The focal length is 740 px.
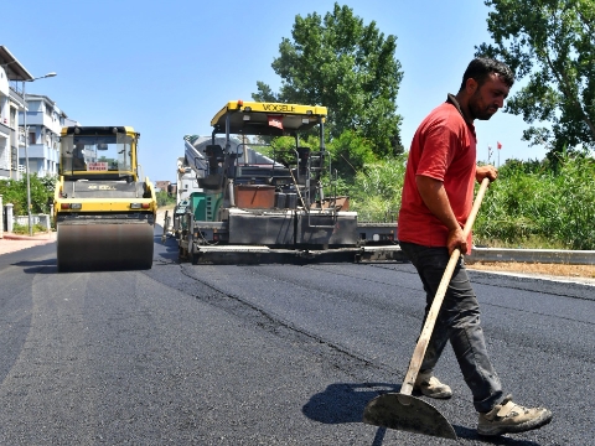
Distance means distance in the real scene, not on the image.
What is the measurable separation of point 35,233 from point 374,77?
2003cm

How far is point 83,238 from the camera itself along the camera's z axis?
12040 mm

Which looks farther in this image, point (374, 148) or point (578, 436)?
point (374, 148)

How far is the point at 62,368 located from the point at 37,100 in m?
68.3

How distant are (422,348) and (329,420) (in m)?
0.75

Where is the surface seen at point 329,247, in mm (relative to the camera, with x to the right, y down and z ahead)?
(570, 437, 13431)

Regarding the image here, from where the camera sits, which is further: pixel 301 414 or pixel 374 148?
pixel 374 148

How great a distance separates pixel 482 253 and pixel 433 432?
11189mm

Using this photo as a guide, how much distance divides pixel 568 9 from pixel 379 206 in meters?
10.0

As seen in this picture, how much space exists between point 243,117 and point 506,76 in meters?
9.75

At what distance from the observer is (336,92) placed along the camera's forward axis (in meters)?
35.9

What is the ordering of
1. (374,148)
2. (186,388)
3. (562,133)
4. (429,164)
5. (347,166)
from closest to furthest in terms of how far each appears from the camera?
(429,164)
(186,388)
(562,133)
(347,166)
(374,148)

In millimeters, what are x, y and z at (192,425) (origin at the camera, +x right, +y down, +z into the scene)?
(-557, 1078, 3946)

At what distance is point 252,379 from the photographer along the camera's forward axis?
16.0 feet

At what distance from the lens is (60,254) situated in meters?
12.2

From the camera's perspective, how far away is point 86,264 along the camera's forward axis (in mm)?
12383

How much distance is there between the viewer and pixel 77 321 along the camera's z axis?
23.8 ft

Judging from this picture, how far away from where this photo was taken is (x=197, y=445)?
12.0ft

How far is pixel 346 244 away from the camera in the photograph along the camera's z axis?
1346cm

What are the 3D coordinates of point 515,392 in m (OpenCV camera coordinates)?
(1.34, 1.05, 4.61)

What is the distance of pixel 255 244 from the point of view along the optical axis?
12.8m

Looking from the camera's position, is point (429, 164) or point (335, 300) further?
point (335, 300)

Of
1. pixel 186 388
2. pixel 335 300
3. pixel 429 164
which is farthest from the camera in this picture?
pixel 335 300
